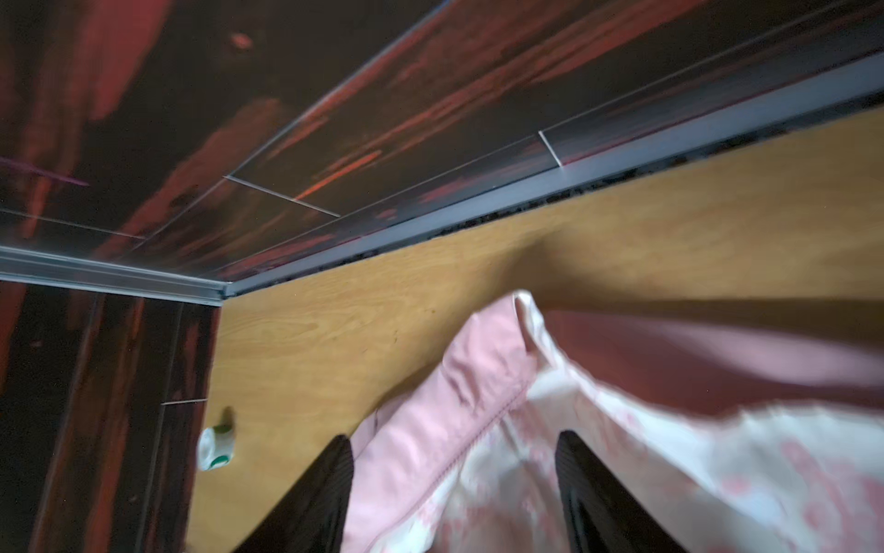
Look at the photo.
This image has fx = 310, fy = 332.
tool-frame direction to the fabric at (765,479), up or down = Down.
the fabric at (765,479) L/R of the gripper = Right.
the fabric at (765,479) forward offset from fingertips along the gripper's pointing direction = 2.4 cm.
